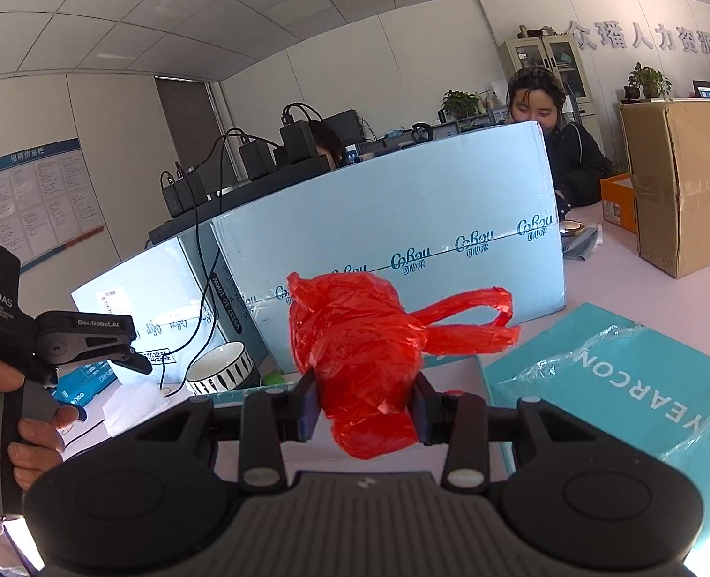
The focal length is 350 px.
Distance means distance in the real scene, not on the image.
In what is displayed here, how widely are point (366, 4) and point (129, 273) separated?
3.46m

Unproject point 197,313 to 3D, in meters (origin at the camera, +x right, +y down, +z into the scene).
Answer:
(-0.252, 0.039, 0.515)

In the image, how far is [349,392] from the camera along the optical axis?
11.2cm

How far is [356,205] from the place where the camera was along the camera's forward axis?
0.41 meters

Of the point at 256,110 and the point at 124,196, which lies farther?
the point at 256,110

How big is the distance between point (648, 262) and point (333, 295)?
0.59m

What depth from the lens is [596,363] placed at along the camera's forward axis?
0.28 m

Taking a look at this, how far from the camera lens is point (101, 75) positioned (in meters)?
1.86

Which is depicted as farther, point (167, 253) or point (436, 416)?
point (167, 253)

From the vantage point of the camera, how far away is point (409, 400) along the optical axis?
111mm

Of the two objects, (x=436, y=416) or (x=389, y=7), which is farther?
(x=389, y=7)

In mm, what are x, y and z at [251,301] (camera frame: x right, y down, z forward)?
(-146, 18, 481)

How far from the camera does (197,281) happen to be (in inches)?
19.14

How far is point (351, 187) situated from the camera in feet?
1.31

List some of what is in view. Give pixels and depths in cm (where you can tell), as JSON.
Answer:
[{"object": "teal lid", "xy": [617, 383], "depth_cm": 24.6}, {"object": "open teal box", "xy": [489, 389]}, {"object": "crumpled red plastic bag", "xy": [360, 347], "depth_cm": 11.5}]

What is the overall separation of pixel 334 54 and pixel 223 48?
47.76 inches

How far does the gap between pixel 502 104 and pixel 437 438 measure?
3.65 m

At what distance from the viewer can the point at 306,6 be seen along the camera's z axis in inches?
91.47
